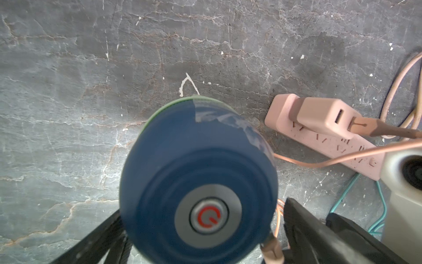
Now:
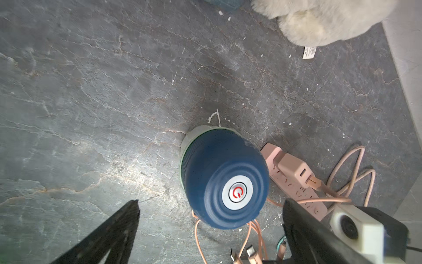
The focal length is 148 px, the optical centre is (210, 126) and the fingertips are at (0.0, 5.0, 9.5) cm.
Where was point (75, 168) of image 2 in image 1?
[34, 207]
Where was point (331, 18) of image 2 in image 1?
out of view
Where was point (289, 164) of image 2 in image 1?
[314, 111]
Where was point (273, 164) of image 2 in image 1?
[291, 121]
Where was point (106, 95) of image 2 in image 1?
[26, 107]
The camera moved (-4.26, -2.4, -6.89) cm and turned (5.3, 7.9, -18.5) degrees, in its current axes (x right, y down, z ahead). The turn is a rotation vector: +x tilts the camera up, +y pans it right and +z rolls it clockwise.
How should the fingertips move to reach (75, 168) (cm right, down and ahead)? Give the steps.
In image 1: (34, 207)
Lens distortion: small
Without the rotation = (34, 207) rotated by (-5.3, -7.9, 18.5) degrees = (-62, 164)
Disparity in x = -62 - 75 = -137 px
Pixels from centre = -62 - 210 = -272 px
Depth = (focal length · move right - pixels from centre · move ahead) / disparity = (148 · (-4.26) - (-272) · (-6.89)) / (-137) = (-630.48 - 1874.08) / (-137) = -2504.56 / (-137) = 18.3 cm
Right of the camera ≈ -16.8 cm
Down from the camera ≈ 4.9 cm
Offset = (right, down, depth) - fingertips = (-16.8, 4.9, 18.3) - (0.0, 5.0, 9.5) = (-16.8, -0.1, 8.8) cm
Between the fingers? no
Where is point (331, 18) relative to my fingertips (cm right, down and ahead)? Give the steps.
In image 1: out of view, so can't triangulate
Depth ≈ 18.6 cm
Right of the camera ≈ 15.4 cm
Down from the camera ≈ -12.8 cm
Offset = (right, down, depth) - fingertips = (15.4, -12.8, 18.6) - (0.0, 5.0, 9.5) = (15.4, -17.8, 9.1) cm
Between the fingers? no
